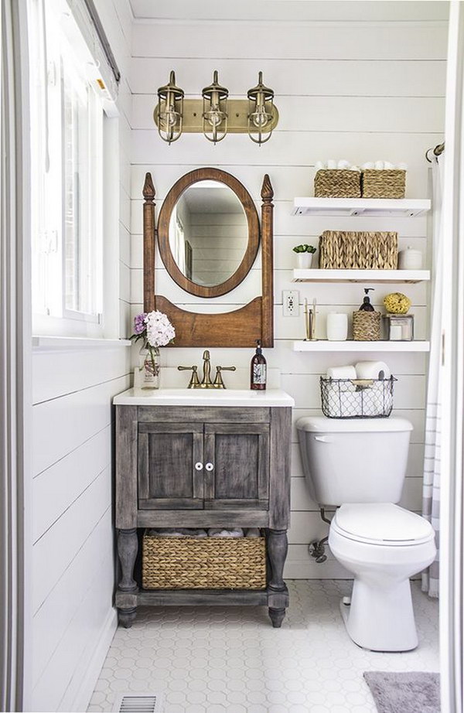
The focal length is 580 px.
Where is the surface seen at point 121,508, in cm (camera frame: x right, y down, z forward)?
(-43, 59, 226)

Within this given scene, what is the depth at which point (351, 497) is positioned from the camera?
2539 mm

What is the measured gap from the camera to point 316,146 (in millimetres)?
2770

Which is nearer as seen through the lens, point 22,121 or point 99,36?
point 22,121

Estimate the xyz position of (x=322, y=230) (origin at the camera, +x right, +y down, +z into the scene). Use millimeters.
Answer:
(434, -609, 2787)

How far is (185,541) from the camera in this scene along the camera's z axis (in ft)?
7.58

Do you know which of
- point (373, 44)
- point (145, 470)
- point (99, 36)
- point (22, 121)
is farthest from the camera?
point (373, 44)

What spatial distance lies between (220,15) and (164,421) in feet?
6.21

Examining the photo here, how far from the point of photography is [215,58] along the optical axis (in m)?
2.74

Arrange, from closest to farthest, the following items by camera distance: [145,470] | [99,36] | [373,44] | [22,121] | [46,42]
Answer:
[22,121] → [46,42] → [99,36] → [145,470] → [373,44]

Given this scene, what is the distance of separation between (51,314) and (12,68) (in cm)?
77

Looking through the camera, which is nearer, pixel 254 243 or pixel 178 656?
pixel 178 656

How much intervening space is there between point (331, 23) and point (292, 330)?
1458mm

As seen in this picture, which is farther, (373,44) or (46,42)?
(373,44)

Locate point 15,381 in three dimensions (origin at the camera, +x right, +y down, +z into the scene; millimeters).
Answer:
(-382, 44, 1023)

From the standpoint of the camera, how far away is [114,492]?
228 centimetres

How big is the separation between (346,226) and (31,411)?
2065mm

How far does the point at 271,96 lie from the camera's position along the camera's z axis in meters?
2.58

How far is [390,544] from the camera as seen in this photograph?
2.08 m

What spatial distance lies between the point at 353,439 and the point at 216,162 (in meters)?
1.44

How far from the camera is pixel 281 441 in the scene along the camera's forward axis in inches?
89.3

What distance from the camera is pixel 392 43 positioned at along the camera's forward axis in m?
2.75

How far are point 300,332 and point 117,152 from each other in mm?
1152
